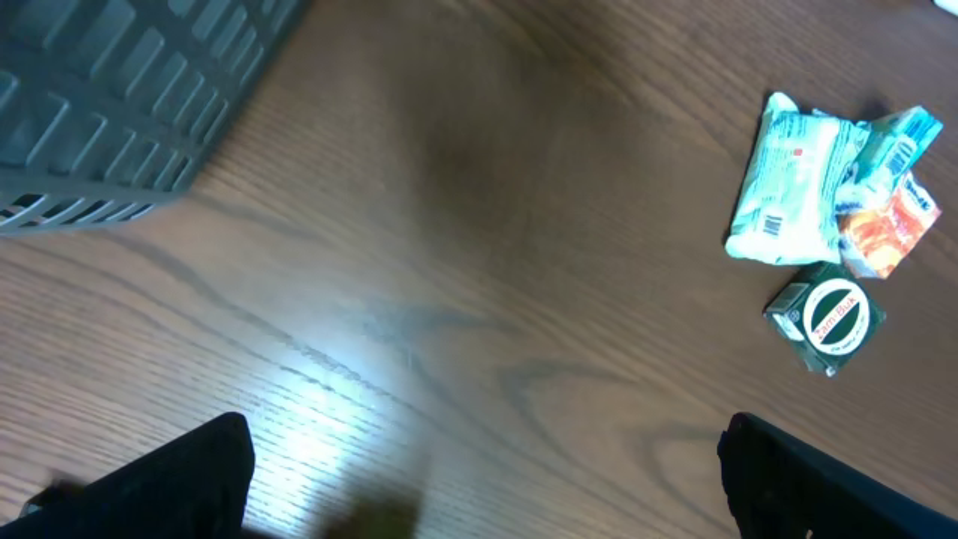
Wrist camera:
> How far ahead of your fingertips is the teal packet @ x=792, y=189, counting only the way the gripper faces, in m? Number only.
0.262
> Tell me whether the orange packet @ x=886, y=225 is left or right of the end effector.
right
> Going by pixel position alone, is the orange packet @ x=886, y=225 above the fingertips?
yes
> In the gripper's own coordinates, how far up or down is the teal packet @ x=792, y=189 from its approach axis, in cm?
2.7 down
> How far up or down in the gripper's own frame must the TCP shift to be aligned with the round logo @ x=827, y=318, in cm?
11.4 down
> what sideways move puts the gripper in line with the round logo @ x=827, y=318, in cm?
25.2 right
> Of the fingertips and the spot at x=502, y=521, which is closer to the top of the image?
the fingertips
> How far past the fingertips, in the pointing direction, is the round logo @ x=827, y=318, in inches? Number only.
9.1
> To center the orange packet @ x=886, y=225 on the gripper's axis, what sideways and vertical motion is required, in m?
0.295 right, 0.053 down
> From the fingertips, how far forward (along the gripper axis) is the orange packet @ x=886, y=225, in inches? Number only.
10.2
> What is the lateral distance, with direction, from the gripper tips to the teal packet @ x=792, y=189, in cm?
21.9 right
